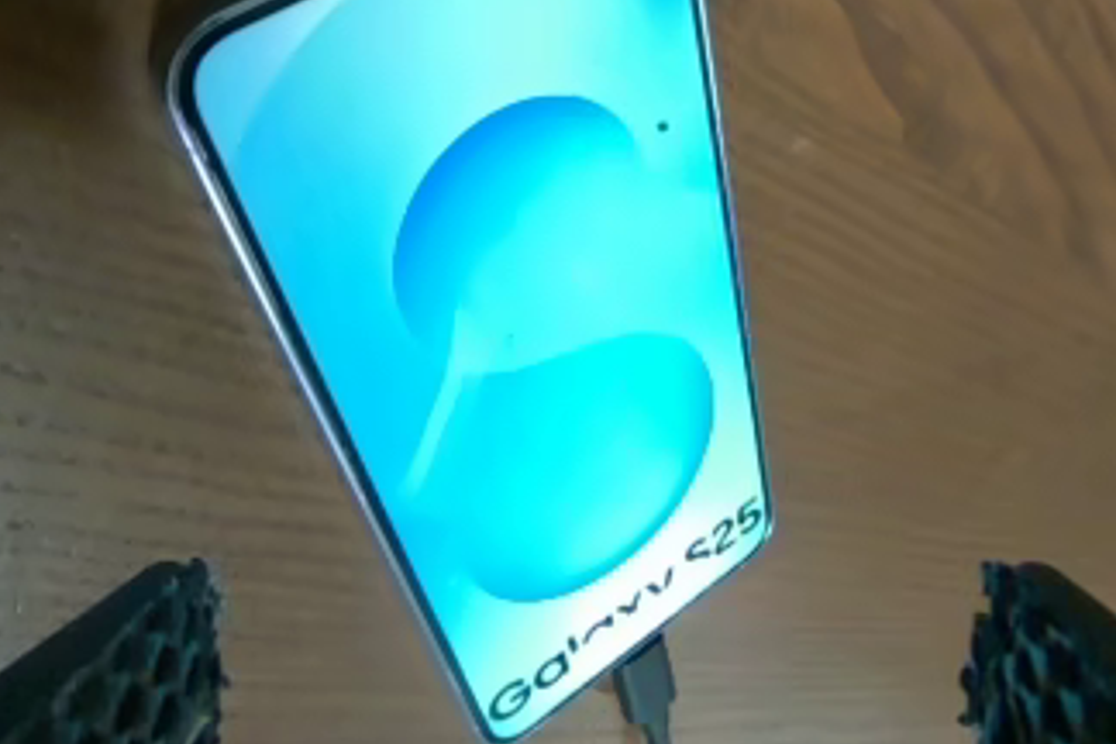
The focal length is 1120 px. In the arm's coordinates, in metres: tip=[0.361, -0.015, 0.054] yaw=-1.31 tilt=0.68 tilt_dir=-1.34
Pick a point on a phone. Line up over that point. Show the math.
Phone: pixel (446, 101)
Where the gripper would land: (269, 345)
Offset right in the picture ~ 0.025 m
Offset up in the picture ~ 0.027 m
Picture right, in the arm's axes = (cos(yaw), sin(yaw)) = (cos(-1.31), sin(-1.31)) = (0.258, -0.966)
Picture up, in the arm's axes = (-sin(yaw), cos(yaw)) = (0.966, 0.258)
Move = offset right * picture right + offset up * picture up = 0.025 * (0.258, -0.966) + 0.027 * (0.966, 0.258) = (0.033, -0.017) m
Target = tip + move = (0.361, -0.015) + (0.033, -0.017) = (0.394, -0.032) m
Distance to move = sqrt(0.033**2 + (-0.017)**2) = 0.037 m
Lined up before moving (within 0.02 m)? 0.037 >= 0.02, so no
